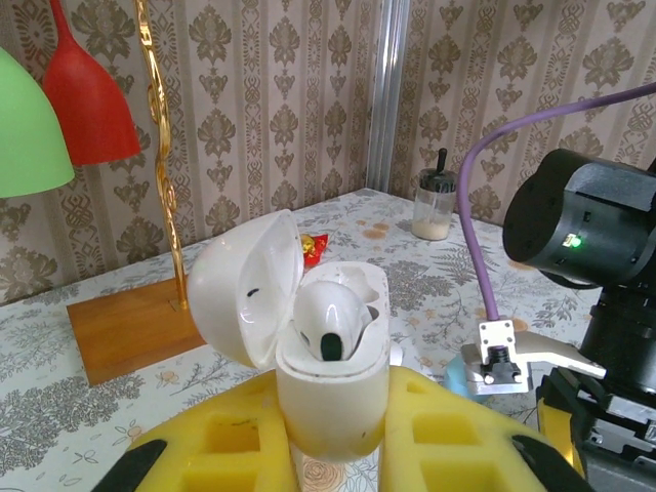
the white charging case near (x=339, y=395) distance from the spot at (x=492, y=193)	82.1 cm.
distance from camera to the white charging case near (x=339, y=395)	6.2 cm.
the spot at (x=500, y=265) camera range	60.8 cm.
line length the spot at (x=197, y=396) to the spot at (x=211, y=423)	31.4 cm.
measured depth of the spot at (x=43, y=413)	32.1 cm.
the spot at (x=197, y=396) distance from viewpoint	34.8 cm.
